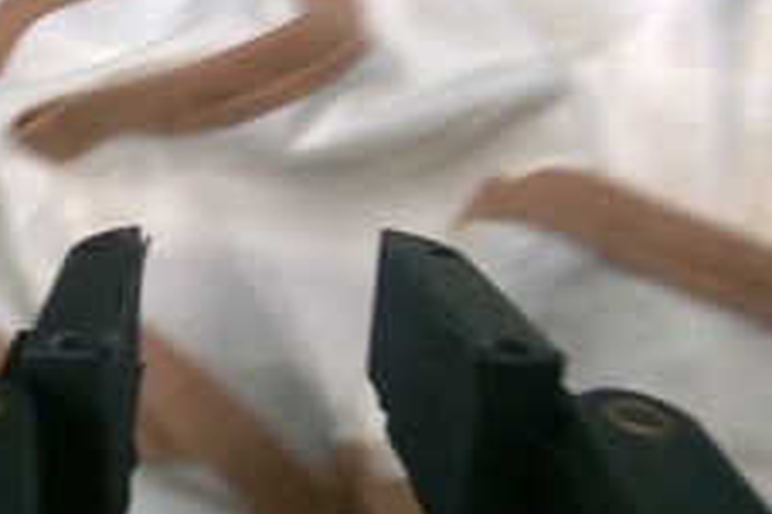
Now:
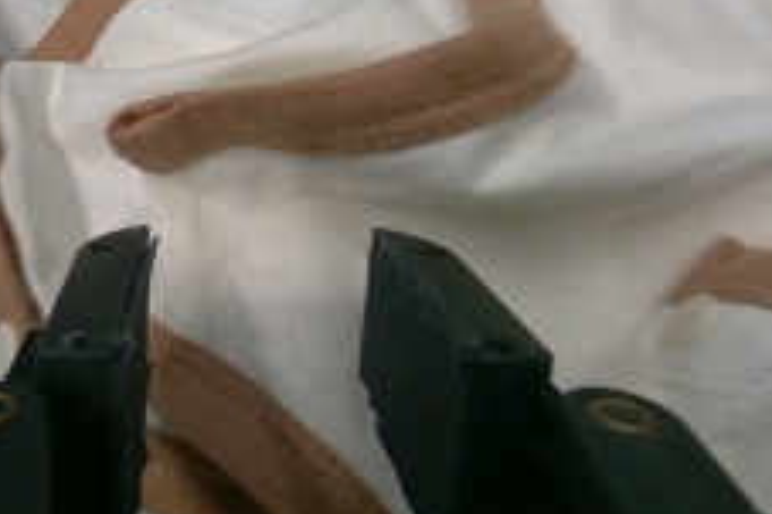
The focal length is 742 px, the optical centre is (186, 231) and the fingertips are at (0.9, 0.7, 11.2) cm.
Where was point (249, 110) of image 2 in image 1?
[123, 103]
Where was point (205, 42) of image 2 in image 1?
[98, 54]
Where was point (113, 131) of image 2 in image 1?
[16, 129]
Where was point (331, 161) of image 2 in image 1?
[190, 140]
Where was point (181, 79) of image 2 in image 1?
[76, 86]
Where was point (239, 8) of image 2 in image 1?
[124, 23]
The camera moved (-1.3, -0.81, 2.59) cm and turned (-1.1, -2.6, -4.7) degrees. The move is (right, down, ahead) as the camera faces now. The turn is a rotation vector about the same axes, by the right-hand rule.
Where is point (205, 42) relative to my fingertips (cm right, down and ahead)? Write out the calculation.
In image 1: (98, 54)
Lens distortion: small
Without the rotation = (98, 54) rotated by (1.1, 2.6, 4.7) degrees = (147, 34)
Disparity in x = 147 - 205 = -58 px
Pixels from centre = 147 - 186 = -39 px
Depth = (focal length · move right - pixels from centre · move ahead) / disparity = (742 · (-1.3) - (-39) · 2.59) / (-58) = (-964.6 - (-101.01)) / (-58) = -863.59 / (-58) = 14.9 cm
Right of the camera = (x - centre x) · depth / focal length = (205 - 186) · 14.9 / 742 = 0.4 cm
Down from the camera = (y - centre y) · depth / focal length = (42 - 231) · 14.9 / 742 = -3.8 cm
Offset = (right, down, depth) - fingertips = (0.4, -3.8, 14.9) - (0.9, 0.7, 11.2) = (-0.5, -4.5, 3.7) cm
Between the fingers? no
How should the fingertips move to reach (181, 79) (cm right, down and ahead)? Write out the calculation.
In image 1: (76, 86)
Lens distortion: small
Without the rotation = (76, 86) rotated by (1.1, 2.6, 4.7) degrees = (123, 65)
Disparity in x = 123 - 181 = -58 px
Pixels from centre = 123 - 186 = -63 px
Depth = (focal length · move right - pixels from centre · move ahead) / disparity = (742 · (-1.3) - (-63) · 2.59) / (-58) = (-964.6 - (-163.17)) / (-58) = -801.43 / (-58) = 13.8 cm
Right of the camera = (x - centre x) · depth / focal length = (181 - 186) · 13.8 / 742 = -0.1 cm
Down from the camera = (y - centre y) · depth / focal length = (79 - 231) · 13.8 / 742 = -2.8 cm
Offset = (right, down, depth) - fingertips = (-0.1, -2.8, 13.8) - (0.9, 0.7, 11.2) = (-1.0, -3.5, 2.6) cm
Between the fingers? no
